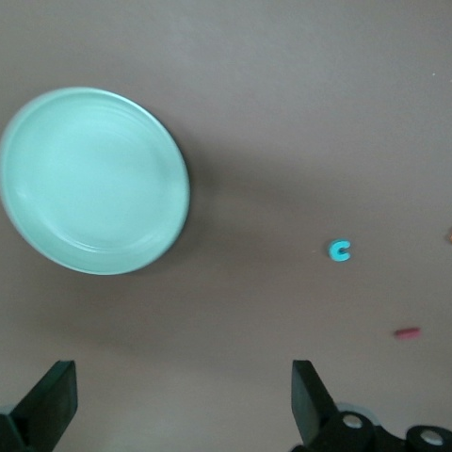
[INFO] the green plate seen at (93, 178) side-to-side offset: left 0.11 meters
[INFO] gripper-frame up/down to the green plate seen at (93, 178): up 0.10 meters
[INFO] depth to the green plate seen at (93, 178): 0.40 meters
